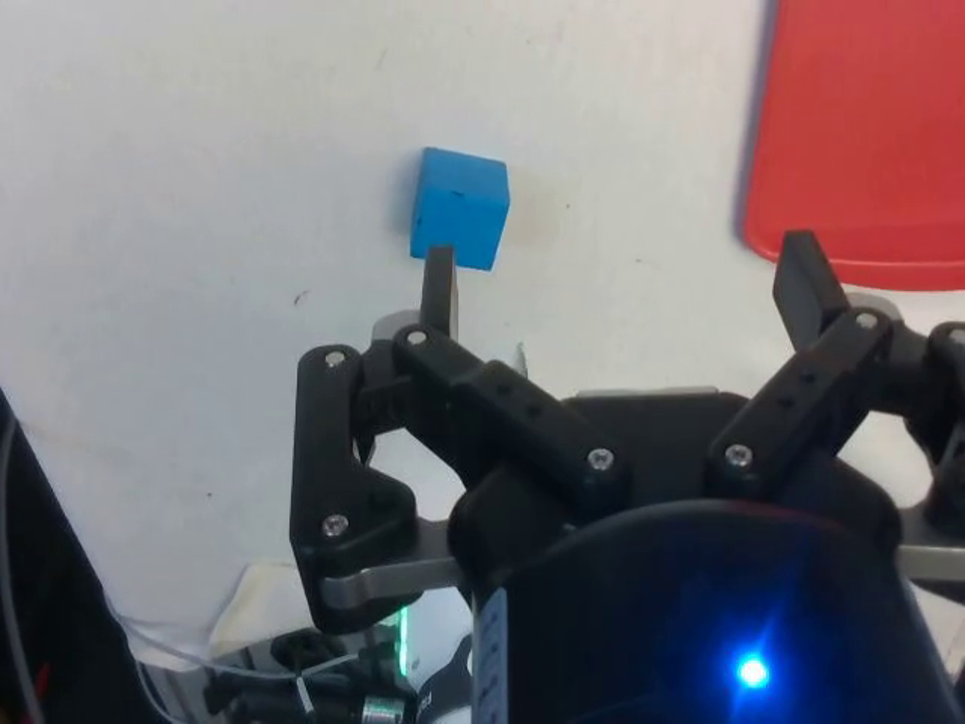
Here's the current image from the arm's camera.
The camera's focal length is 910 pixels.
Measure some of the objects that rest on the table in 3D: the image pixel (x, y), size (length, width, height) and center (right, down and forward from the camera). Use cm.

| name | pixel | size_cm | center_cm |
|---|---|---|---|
| blue cube | [462, 202] | [5.1, 4.9, 5.1] | [-1.4, -9.4, 54.4] |

